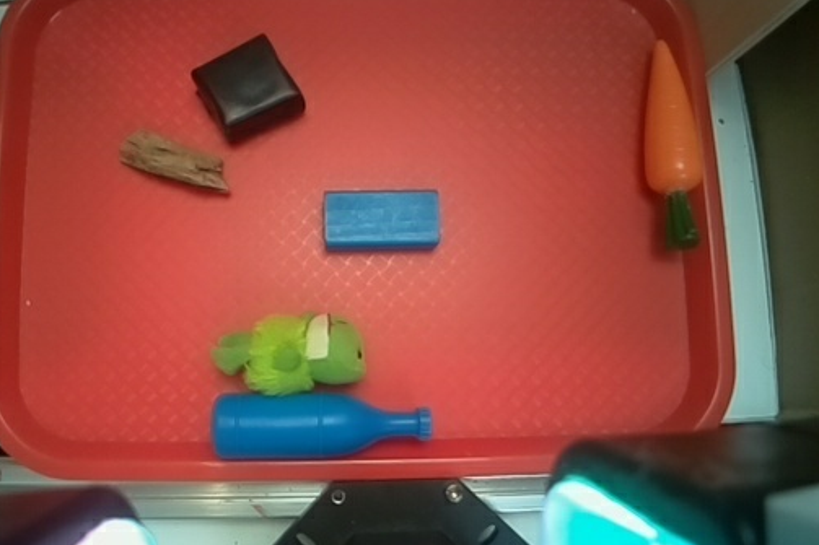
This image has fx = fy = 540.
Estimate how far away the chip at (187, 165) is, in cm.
31.1
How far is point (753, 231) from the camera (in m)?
0.297
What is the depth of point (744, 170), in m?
0.300
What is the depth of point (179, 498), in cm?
28.5
